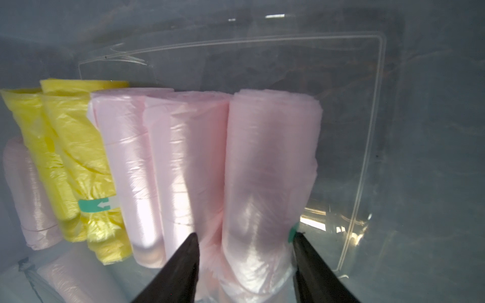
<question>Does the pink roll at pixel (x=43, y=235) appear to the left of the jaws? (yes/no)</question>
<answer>Yes</answer>
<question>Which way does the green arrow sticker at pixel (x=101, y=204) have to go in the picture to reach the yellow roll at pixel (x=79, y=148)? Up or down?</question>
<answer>Up</answer>
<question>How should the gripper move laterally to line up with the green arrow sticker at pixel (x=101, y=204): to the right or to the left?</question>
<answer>Left</answer>
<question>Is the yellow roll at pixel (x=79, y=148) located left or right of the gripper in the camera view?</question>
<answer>Left</answer>
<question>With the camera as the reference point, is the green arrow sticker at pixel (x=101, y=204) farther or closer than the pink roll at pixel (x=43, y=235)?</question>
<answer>Closer</answer>
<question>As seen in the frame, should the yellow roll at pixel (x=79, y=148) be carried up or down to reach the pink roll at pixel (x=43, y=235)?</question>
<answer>Down</answer>
